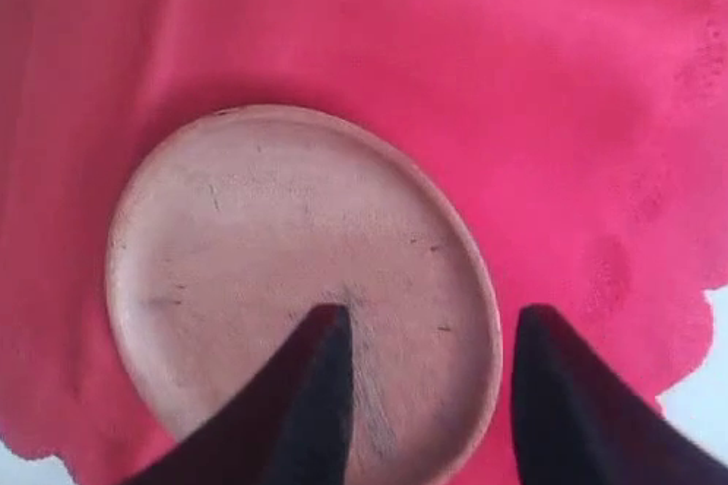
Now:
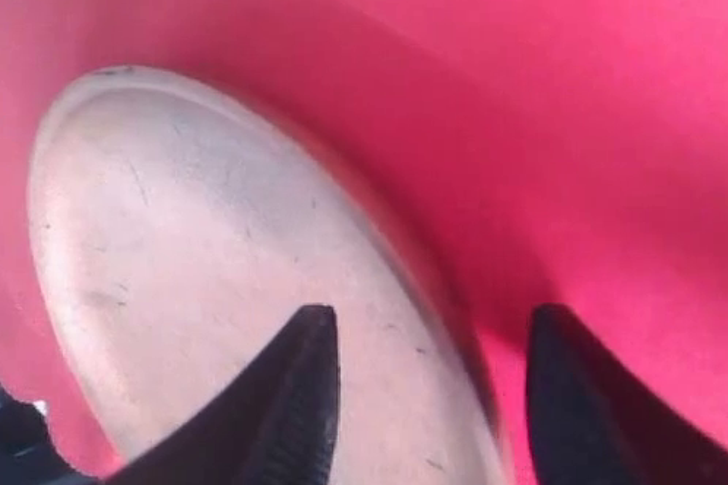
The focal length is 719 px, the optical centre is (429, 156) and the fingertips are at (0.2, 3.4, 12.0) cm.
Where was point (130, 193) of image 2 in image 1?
[204, 205]
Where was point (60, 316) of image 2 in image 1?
[122, 321]
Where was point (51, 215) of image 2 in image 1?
[129, 238]
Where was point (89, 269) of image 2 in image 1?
[152, 280]
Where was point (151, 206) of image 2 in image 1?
[221, 211]
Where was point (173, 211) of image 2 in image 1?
[241, 209]
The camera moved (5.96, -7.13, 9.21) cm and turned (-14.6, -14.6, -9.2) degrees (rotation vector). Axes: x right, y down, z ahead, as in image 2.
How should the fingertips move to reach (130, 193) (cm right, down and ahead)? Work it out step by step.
In image 1: (204, 205)
Lens distortion: small
Corrected for the turn = (204, 205) rotated by (14.6, 14.6, 9.2) degrees = (402, 0)
Parallax in x = 402 - 130 = 272 px
Pixels from centre = 402 - 429 = -27 px
Depth = (focal length * move right - pixels from centre * move ahead) / parallax = (719 * 5.96 - (-27) * 9.21) / 272 = (4285.24 - (-248.67)) / 272 = 4533.91 / 272 = 16.7 cm
Right of the camera = (x - centre x) * depth / focal length = (130 - 429) * 16.7 / 719 = -6.9 cm
Down from the camera = (y - centre y) * depth / focal length = (193 - 156) * 16.7 / 719 = 0.9 cm
Offset = (right, down, depth) - fingertips = (-6.9, 0.9, 16.7) - (0.2, 3.4, 12.0) = (-7.1, -2.5, 4.7) cm
Between the fingers? no
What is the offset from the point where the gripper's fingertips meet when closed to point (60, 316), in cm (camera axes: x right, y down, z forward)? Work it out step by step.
In image 1: (122, 321)
Lens distortion: small
Corrected for the turn = (122, 321) rotated by (14.6, 14.6, 9.2) degrees = (319, 97)
Parallax in x = 319 - 60 = 259 px
Pixels from centre = 319 - 429 = -110 px
Depth = (focal length * move right - pixels from centre * move ahead) / parallax = (719 * 5.96 - (-110) * 9.21) / 259 = (4285.24 - (-1013.1)) / 259 = 5298.34 / 259 = 20.5 cm
Right of the camera = (x - centre x) * depth / focal length = (60 - 429) * 20.5 / 719 = -10.5 cm
Down from the camera = (y - centre y) * depth / focal length = (316 - 156) * 20.5 / 719 = 4.6 cm
Offset = (right, down, depth) - fingertips = (-10.5, 4.6, 20.5) - (0.2, 3.4, 12.0) = (-10.7, 1.2, 8.5) cm
Between the fingers? no
